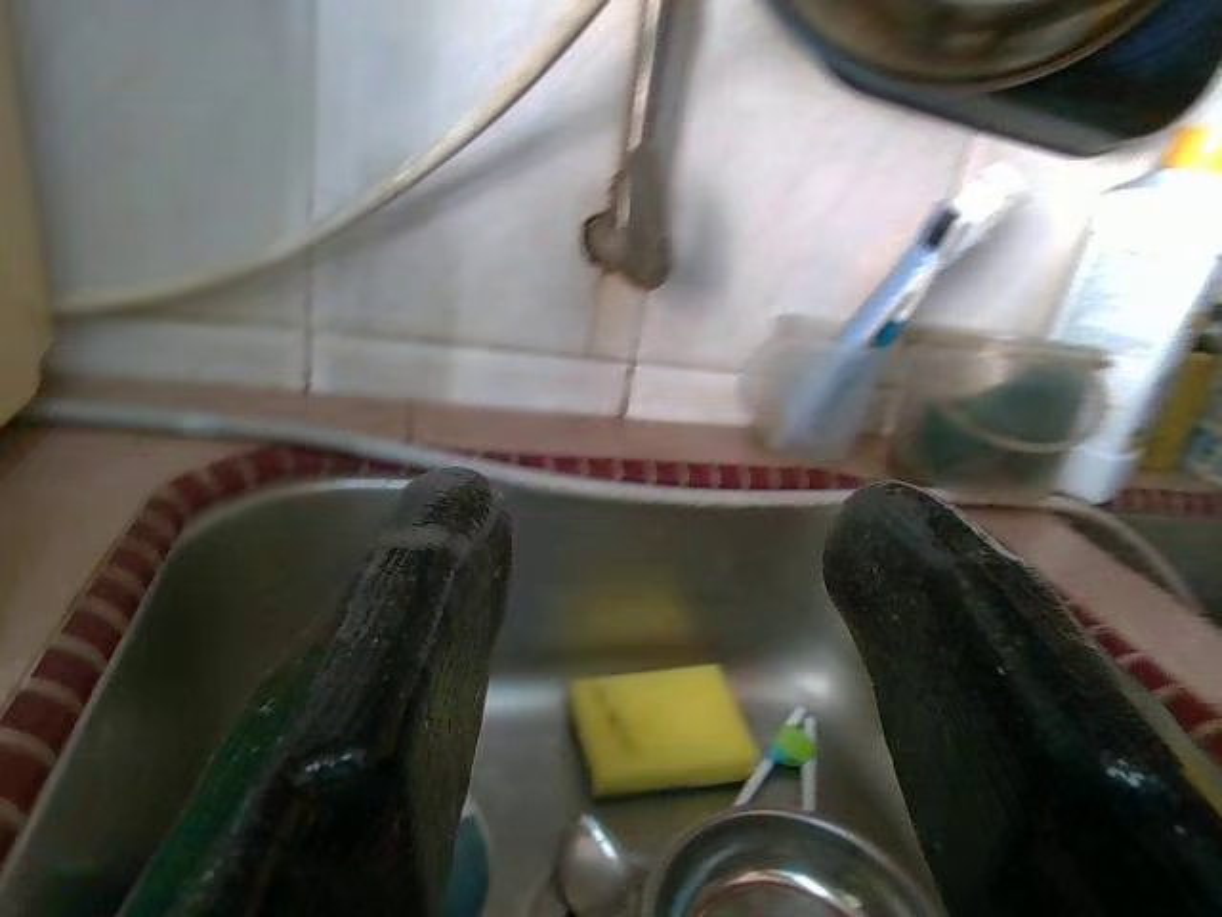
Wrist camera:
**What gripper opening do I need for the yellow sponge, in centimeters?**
9.8 centimetres

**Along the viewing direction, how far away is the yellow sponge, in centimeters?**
43.1 centimetres

